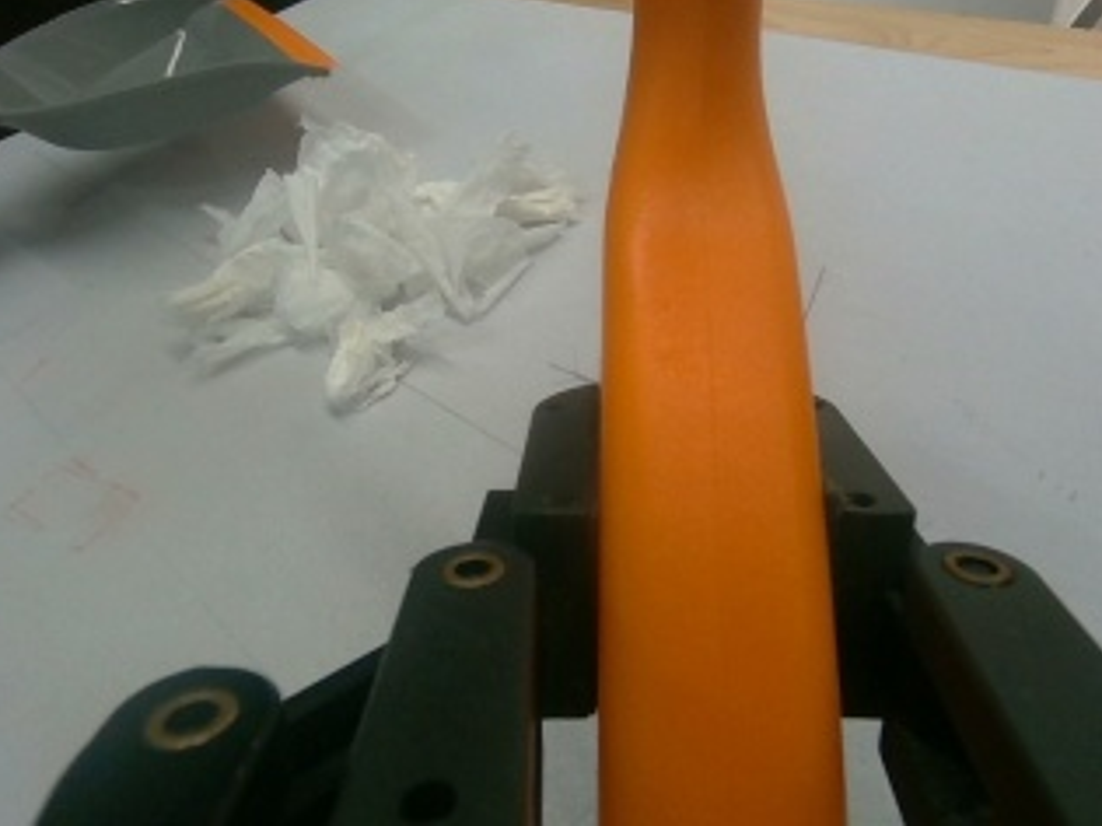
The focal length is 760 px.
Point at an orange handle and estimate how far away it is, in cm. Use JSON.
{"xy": [718, 691], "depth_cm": 6.7}
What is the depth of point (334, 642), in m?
0.201
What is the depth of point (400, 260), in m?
0.284
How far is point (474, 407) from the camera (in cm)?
25.4
